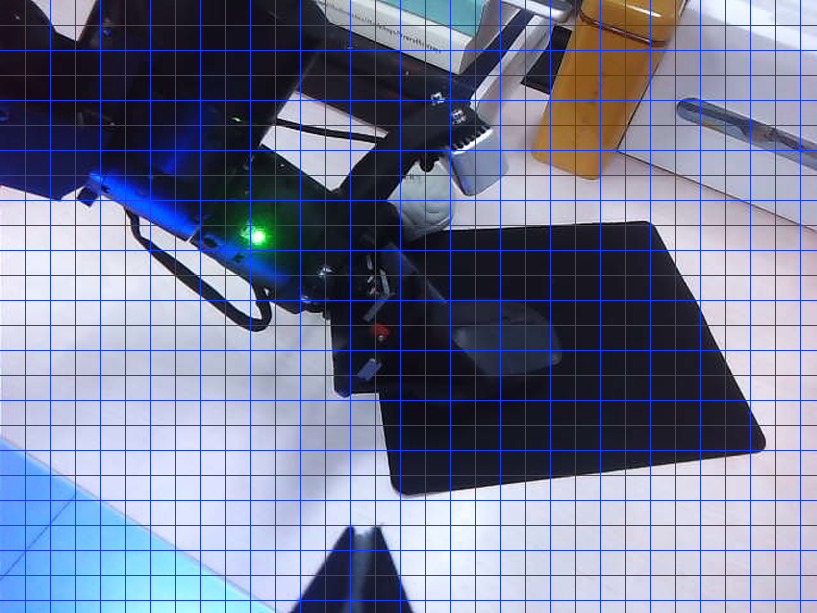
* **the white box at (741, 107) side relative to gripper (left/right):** right
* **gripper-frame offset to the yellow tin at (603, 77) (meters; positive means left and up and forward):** -0.129, 0.006, 0.361
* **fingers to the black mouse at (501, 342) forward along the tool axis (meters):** 0.193
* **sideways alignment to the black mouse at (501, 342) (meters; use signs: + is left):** -0.051
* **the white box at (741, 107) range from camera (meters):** 0.414
